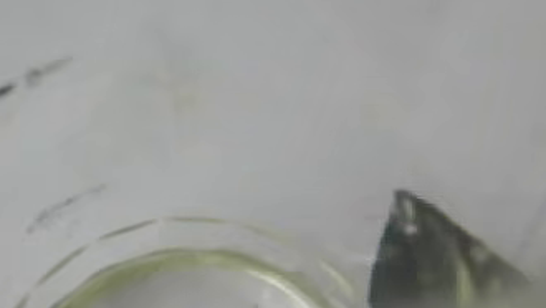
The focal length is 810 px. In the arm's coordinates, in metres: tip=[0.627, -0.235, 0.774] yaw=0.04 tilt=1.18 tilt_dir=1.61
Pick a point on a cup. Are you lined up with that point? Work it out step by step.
Cup: at (187, 305)
Spot straight below the gripper: (147, 302)
Error right in the image ≈ 0.006 m
Error up in the image ≈ 0.000 m
Image right, in the arm's axes = (cos(yaw), sin(yaw)) = (cos(0.04), sin(0.04)) = (0.999, 0.040)
Image up, in the arm's axes = (-sin(yaw), cos(yaw)) = (-0.040, 0.999)
Move = error right × image right + error up × image up = 0.006 × (0.999, 0.040) + 0.000 × (-0.040, 0.999) = (0.006, 0.000) m
Goal = tip + move = (0.627, -0.235) + (0.006, 0.000) = (0.633, -0.235) m
Length of the move = √(0.006² + 0.000²) = 0.006 m
Lined up (within 0.02 m)? 0.006 < 0.02, so yes
